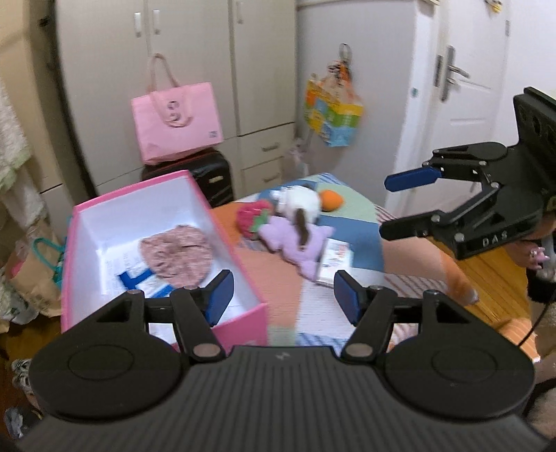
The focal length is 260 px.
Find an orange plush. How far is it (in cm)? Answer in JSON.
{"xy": [332, 199], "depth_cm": 48.4}
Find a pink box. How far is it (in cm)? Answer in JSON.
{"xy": [243, 278], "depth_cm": 25.1}
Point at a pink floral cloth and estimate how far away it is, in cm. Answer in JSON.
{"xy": [177, 257], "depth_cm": 33.6}
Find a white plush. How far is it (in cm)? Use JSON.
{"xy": [299, 202], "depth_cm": 41.7}
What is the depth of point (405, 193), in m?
1.016
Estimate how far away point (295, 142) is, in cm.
137.6
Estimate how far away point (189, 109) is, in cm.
87.7
